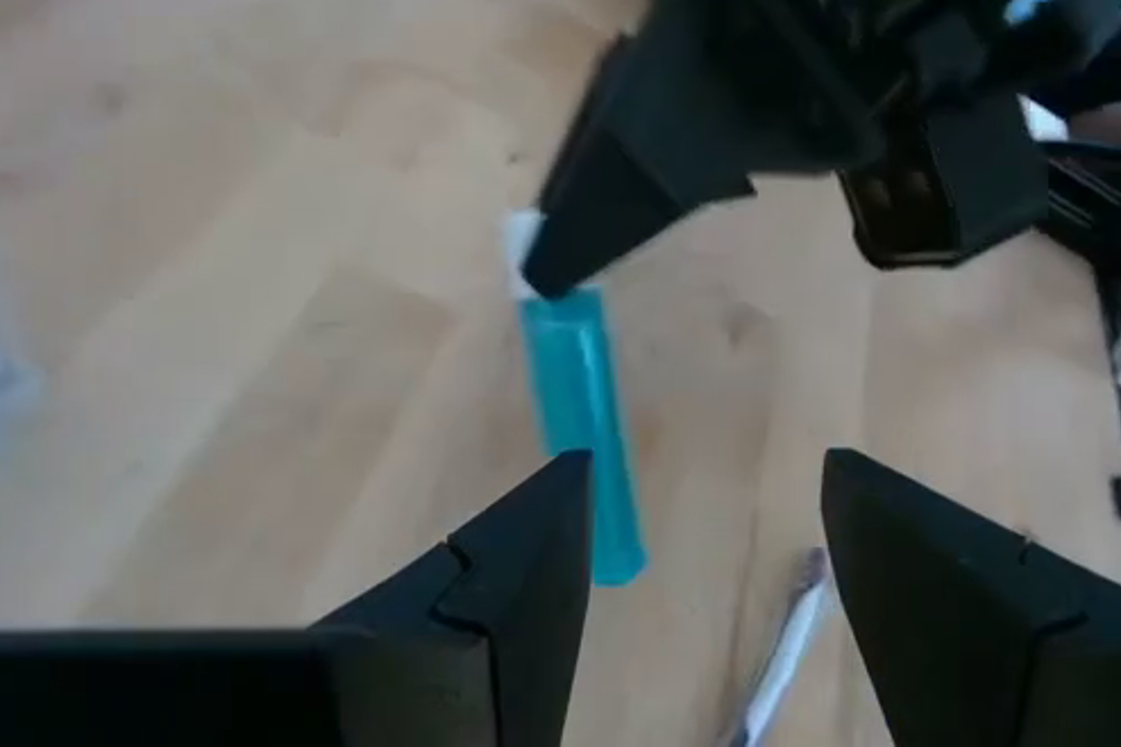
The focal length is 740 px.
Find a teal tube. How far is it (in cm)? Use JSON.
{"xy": [568, 337], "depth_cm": 16.6}
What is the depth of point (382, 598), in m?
0.064
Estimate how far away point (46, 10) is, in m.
0.275
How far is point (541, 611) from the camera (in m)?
0.074
